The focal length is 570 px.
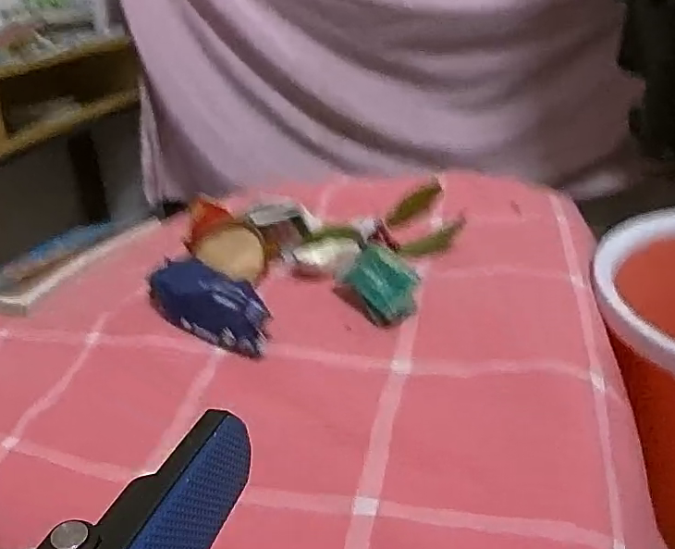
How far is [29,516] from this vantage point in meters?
0.226

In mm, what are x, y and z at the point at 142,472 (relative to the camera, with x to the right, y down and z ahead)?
(-94, 90, 243)

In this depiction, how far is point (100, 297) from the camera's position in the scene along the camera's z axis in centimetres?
41.7

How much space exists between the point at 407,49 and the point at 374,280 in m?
0.901

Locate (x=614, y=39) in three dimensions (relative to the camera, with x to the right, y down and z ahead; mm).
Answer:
(541, -482, 980)

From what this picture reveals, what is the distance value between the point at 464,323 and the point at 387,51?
0.926 m

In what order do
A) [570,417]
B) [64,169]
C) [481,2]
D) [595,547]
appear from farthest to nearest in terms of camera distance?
[64,169], [481,2], [570,417], [595,547]

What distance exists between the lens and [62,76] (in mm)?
1157

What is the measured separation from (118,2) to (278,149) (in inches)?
21.71

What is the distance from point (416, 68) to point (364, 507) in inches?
41.19

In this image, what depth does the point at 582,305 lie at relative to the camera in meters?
0.318

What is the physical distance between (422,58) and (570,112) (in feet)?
1.077

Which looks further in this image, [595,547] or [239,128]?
[239,128]

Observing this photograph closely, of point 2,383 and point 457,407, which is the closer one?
point 457,407

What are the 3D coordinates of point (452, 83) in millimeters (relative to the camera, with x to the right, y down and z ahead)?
(226, -391, 1105)

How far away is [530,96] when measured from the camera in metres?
1.081

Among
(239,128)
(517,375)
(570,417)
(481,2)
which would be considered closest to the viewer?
(570,417)

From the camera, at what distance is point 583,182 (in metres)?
1.118

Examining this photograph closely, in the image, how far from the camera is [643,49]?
74.2cm

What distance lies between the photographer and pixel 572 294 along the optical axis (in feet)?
1.068

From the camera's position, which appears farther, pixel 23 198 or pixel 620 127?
pixel 23 198

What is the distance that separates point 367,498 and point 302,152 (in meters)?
1.089

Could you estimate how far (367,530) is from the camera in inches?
7.71
